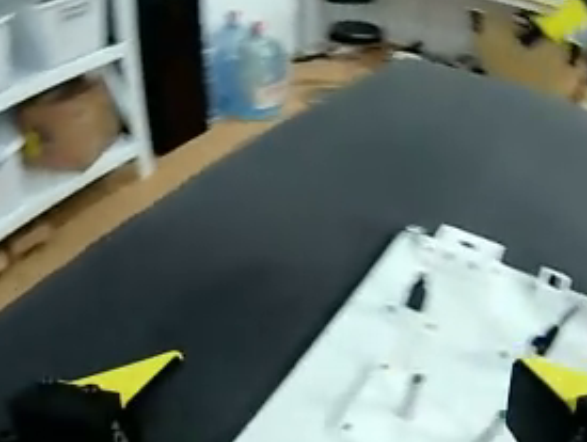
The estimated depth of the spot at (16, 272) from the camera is 1286mm.
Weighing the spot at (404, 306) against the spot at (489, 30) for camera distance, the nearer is the spot at (404, 306).
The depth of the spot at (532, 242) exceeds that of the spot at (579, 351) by 111mm.
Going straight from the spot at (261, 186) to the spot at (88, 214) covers 1288mm.
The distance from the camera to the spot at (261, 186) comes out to 458mm.
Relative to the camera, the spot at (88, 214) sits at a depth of 1527mm.
